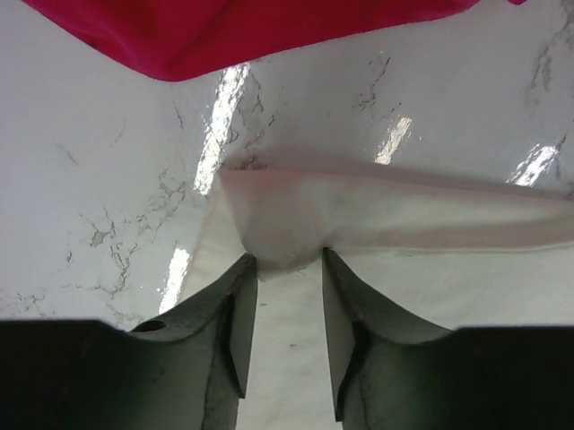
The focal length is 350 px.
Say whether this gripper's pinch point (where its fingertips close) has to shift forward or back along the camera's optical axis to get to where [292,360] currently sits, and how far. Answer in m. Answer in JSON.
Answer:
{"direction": "forward", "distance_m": 0.045}

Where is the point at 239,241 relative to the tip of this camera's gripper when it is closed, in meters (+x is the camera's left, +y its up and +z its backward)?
(0.021, 0.008, -0.005)

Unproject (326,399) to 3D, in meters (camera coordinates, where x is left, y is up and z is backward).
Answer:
(-0.021, -0.112, -0.212)

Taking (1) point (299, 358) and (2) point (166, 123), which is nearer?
(2) point (166, 123)

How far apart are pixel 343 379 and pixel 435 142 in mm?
86

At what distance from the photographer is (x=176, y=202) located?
0.146m

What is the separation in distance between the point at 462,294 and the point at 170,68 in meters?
0.153

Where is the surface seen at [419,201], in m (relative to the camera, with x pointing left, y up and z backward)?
(-0.049, 0.006, -0.136)

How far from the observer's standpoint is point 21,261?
16.9 centimetres

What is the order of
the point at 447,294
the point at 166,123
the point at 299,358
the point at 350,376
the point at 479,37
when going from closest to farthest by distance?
the point at 350,376 → the point at 479,37 → the point at 166,123 → the point at 447,294 → the point at 299,358

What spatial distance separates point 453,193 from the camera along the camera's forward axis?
13.4cm

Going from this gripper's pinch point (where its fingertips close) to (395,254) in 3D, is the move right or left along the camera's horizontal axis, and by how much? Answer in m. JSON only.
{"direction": "right", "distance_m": 0.046}

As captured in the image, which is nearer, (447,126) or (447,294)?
(447,126)

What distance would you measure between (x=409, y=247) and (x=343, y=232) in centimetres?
2.9

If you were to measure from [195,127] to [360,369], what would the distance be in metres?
0.099

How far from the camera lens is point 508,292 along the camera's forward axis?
0.159m

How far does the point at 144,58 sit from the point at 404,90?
8.4 cm

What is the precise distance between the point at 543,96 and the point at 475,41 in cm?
3.1

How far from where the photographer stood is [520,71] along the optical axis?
11.2cm

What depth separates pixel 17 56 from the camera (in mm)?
120

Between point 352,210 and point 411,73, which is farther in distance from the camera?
point 352,210

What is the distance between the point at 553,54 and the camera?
0.109m

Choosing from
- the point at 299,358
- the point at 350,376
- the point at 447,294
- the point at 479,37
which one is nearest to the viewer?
the point at 350,376

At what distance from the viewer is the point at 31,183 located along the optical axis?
0.478 feet

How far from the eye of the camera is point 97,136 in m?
0.133

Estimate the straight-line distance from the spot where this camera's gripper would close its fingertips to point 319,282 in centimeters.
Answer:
2.4

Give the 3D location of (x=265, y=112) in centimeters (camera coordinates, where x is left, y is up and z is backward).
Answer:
(1.0, 3.7, -12.4)
